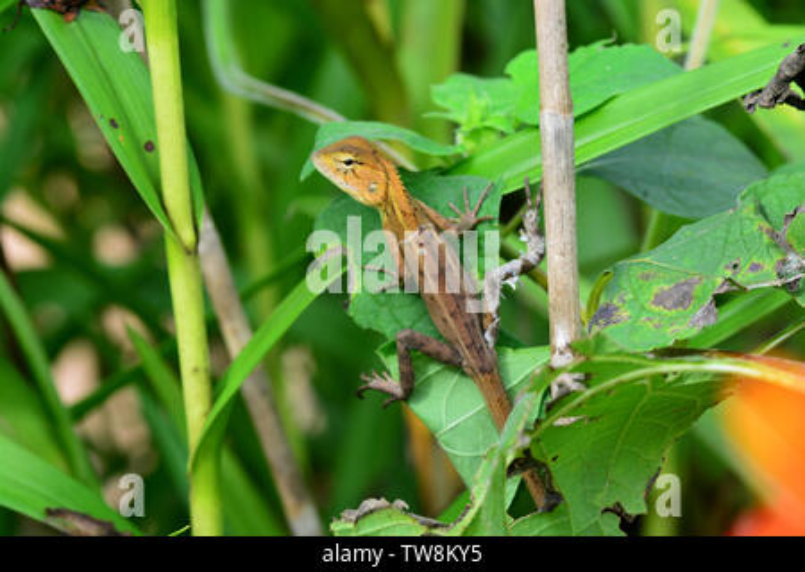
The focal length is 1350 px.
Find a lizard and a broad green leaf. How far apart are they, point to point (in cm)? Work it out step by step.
Lizard: pixel (440, 301), depth ~ 42.2 cm
Broad green leaf: pixel (117, 99), depth ~ 38.7 cm
Difference across the image ~ 11.0 cm
Depth difference = 42.2 - 38.7 = 3.5 cm
Distance = sqrt(difference across the image**2 + depth difference**2) = sqrt(11.0**2 + 3.5**2) = 11.5 cm
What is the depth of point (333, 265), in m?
0.408
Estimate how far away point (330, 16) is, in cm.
51.1
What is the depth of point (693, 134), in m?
0.432
